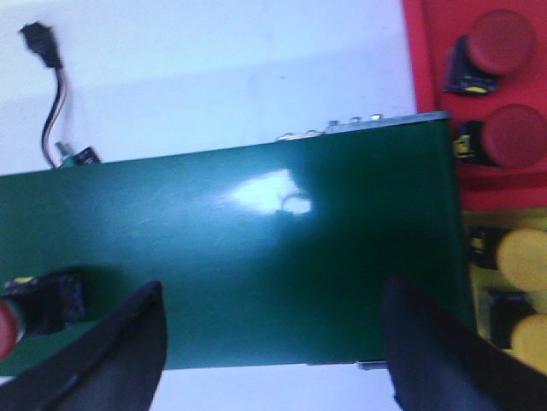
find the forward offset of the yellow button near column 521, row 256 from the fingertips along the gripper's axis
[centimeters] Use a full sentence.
Counting only the direction the gripper points, the yellow button near column 521, row 256 is ahead of the jaw tips by 12.8 cm.

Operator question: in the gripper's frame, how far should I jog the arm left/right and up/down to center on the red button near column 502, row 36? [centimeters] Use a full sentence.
The sideways and vertical offset from the gripper's axis to the red button near column 502, row 36 is 13.3 cm to the right and 7.1 cm up.

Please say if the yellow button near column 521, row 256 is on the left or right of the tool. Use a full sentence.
Horizontally, the yellow button near column 521, row 256 is offset from the gripper to the right.

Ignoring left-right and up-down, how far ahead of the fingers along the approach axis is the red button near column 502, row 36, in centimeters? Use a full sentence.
The forward offset of the red button near column 502, row 36 from the gripper's fingertips along the gripper's axis is 17.3 cm.

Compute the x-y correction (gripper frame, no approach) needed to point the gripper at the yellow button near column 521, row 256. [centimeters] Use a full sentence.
Aligning the claw with the yellow button near column 521, row 256 in the tool frame takes 14.6 cm to the right and 5.2 cm down.

